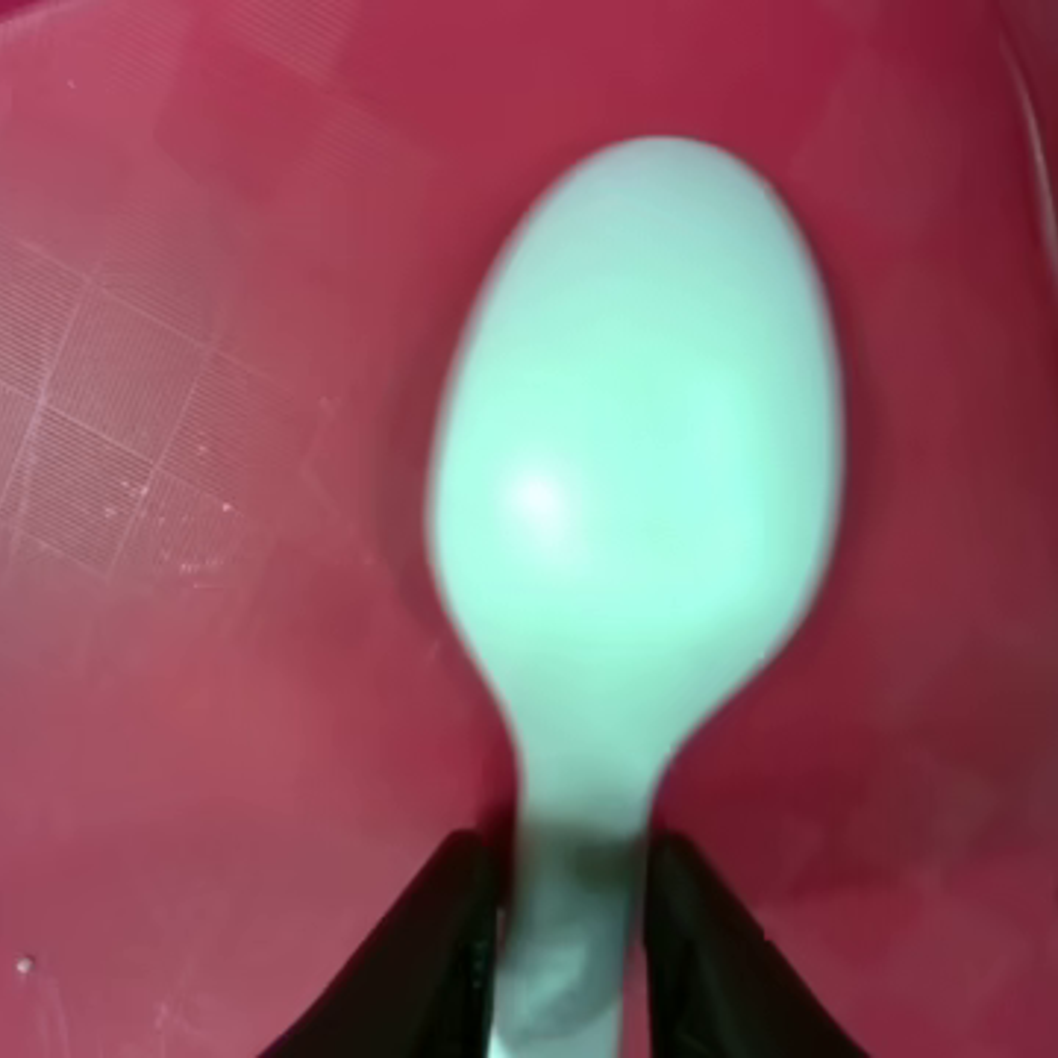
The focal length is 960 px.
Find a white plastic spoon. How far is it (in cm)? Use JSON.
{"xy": [639, 451], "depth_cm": 7.9}
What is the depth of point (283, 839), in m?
0.101
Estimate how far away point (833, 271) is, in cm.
8.5
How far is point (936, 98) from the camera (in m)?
0.081
